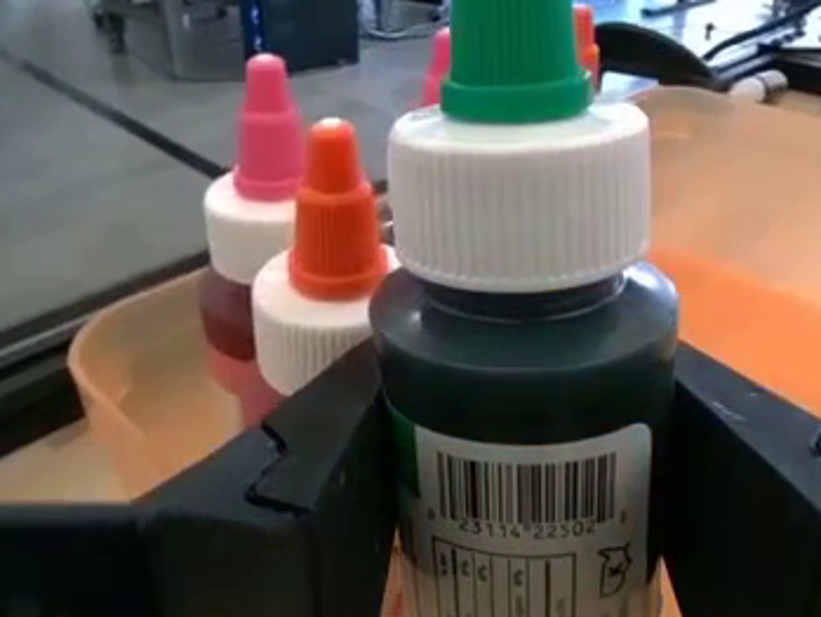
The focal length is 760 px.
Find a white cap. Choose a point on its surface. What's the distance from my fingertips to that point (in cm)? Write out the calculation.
Where the fingertips would meet: at (524, 366), depth ≈ 11.0 cm
White cap: at (521, 198), depth ≈ 7.0 cm
Forward = object depth - fingertip depth = 7.0 - 11.0 = -4.0 cm
Right of the fingertips ≈ -0.4 cm
Down from the fingertips ≈ -2.2 cm
Total distance = √(forward² + right² + down²) = √((-4.0)² + (-0.4)² + (-2.2)²) = 4.6 cm
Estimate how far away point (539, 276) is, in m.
0.071
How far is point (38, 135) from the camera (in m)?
2.603
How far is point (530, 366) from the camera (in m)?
0.070
